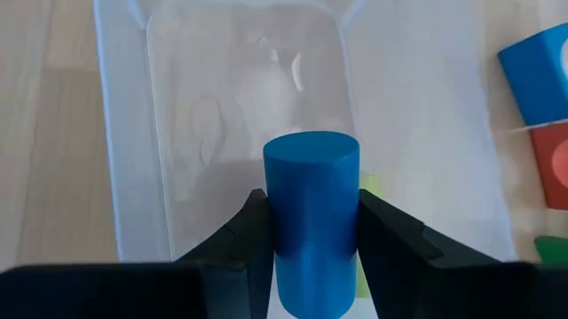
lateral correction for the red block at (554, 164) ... Right.
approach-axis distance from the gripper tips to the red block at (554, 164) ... 9.2 cm.
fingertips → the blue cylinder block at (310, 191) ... 2.9 cm.
